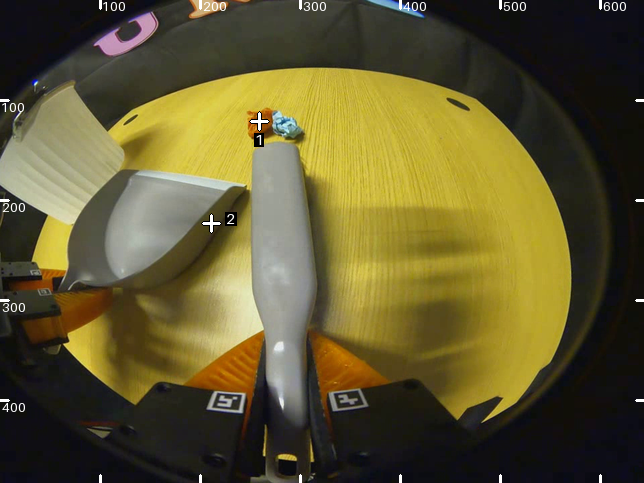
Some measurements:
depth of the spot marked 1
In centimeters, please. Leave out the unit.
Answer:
21.5
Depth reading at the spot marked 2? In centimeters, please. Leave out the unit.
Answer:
16.9
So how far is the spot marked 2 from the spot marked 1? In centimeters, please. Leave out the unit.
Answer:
15.1
